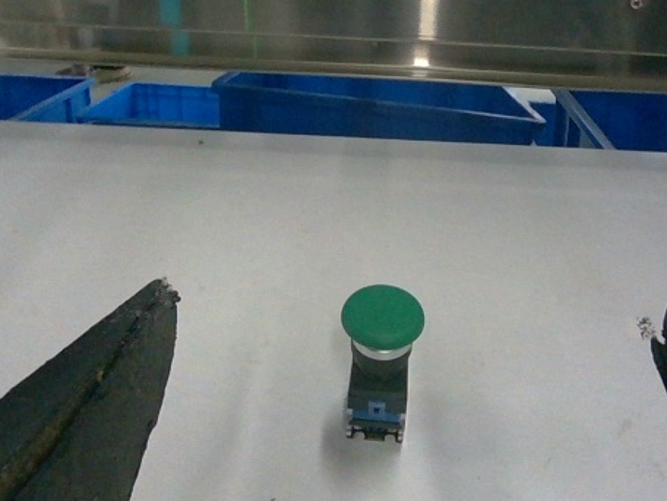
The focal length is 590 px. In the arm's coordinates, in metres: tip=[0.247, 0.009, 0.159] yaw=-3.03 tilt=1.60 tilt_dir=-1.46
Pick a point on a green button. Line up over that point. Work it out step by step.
Green button: at (379, 378)
Going straight down, the gripper lands: below the image
Gap right in the image ≈ 0.004 m
Gap up in the image ≈ 0.113 m
Image right, in the arm's axes = (cos(yaw), sin(yaw)) = (cos(-3.03), sin(-3.03)) = (-0.994, -0.111)
Image up, in the arm's axes = (-sin(yaw), cos(yaw)) = (0.111, -0.994)
Move = gap right × image right + gap up × image up = 0.004 × (-0.994, -0.111) + 0.113 × (0.111, -0.994) = (0.009, -0.113) m
New position = tip + move = (0.247, 0.009) + (0.009, -0.113) = (0.256, -0.104) m
Distance to move = √(0.009² + (-0.113)²) = 0.113 m
Lined up before moving (within 0.02 m)? 0.113 ≥ 0.02, so no
